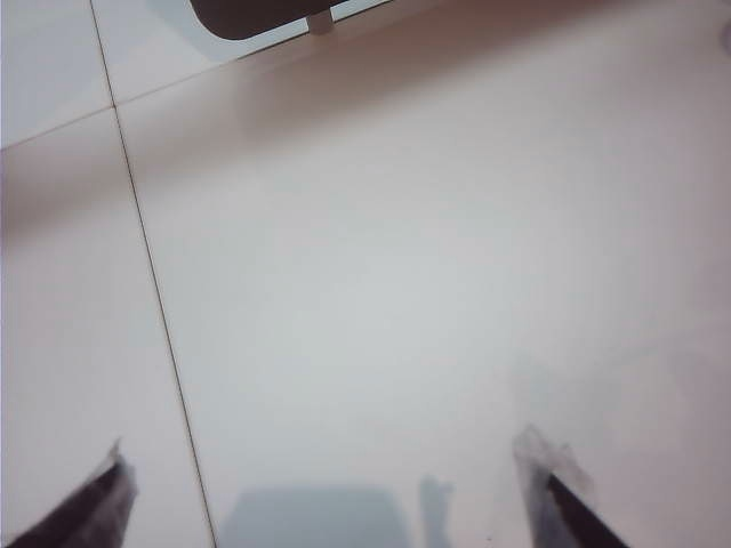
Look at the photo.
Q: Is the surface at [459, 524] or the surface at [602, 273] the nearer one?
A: The surface at [459, 524] sits closer.
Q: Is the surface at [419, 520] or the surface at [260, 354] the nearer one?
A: The surface at [419, 520] sits closer.
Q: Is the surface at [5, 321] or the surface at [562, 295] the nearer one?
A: The surface at [562, 295] sits closer.
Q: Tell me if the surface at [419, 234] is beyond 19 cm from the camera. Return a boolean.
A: True
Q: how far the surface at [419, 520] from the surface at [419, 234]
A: Around 17.1 cm.
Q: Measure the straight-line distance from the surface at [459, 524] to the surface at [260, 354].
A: They're about 14.5 cm apart.
